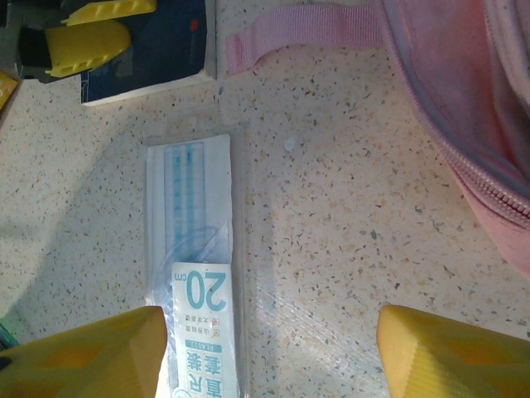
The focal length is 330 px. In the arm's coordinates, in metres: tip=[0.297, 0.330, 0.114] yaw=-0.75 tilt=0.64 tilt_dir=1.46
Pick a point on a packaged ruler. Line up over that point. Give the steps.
Packaged ruler: pixel (197, 274)
Where the gripper would land: (342, 269)
Gap right in the image ~ -0.095 m
Gap up in the image ~ -0.008 m
Image right, in the arm's axes = (cos(yaw), sin(yaw)) = (cos(-0.75), sin(-0.75)) = (0.732, -0.682)
Image up, in the arm's axes = (-sin(yaw), cos(yaw)) = (0.682, 0.732)
Move = gap right * image right + gap up * image up = -0.095 * (0.732, -0.682) + (-0.008) * (0.682, 0.732) = (-0.075, 0.059) m
Goal = tip + move = (0.297, 0.330) + (-0.075, 0.059) = (0.222, 0.389) m
Distance to move = sqrt((-0.075)**2 + 0.059**2) = 0.095 m
Lined up to begin with (within 0.02 m)? 0.095 >= 0.02, so no
